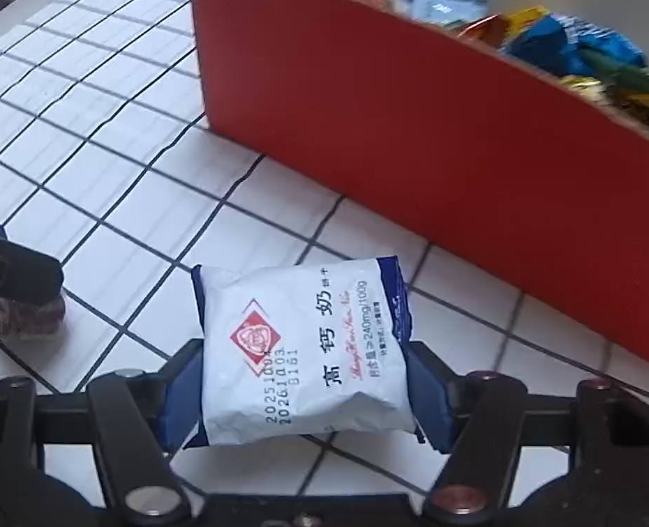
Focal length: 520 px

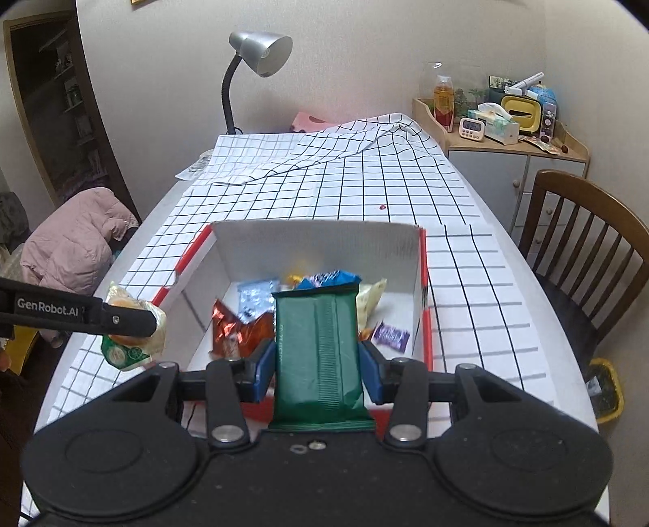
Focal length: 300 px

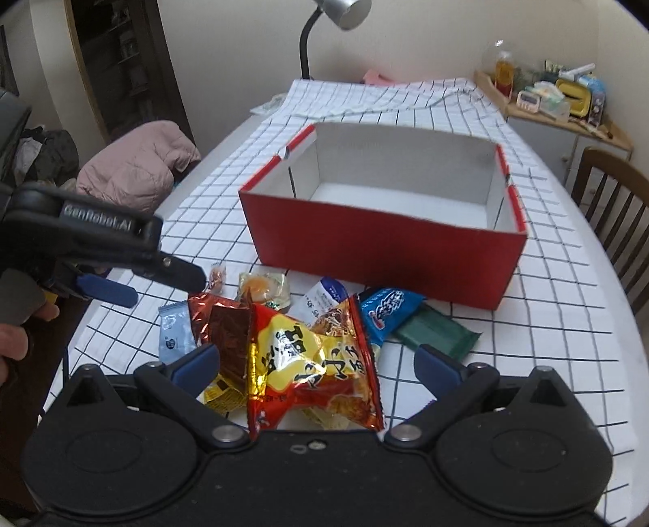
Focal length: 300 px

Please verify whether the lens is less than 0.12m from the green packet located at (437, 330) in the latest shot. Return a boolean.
False
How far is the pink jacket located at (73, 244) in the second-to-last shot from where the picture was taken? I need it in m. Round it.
Its depth is about 0.81m.
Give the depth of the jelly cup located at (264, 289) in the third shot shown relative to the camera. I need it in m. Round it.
Estimated at 0.30m.
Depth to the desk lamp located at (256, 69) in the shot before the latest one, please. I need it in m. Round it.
I'd estimate 0.66m.
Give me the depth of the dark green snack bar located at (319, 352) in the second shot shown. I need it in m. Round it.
Depth: 0.14m.
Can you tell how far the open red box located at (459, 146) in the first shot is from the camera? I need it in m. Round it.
Its depth is about 0.18m.
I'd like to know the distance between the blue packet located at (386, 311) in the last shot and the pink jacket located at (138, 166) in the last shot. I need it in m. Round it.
About 1.06m apart.
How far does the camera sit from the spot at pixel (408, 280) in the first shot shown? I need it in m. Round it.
It's 0.23m away.
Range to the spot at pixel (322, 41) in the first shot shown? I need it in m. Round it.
0.18m, roughly.
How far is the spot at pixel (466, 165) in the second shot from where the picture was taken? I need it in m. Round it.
Depth: 0.76m.
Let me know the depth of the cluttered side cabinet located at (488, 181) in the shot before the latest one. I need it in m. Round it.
Depth: 0.79m.
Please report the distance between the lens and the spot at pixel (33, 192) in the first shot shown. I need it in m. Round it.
0.24m or so.
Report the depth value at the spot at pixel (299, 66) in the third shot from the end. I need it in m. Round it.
It's 0.20m away.
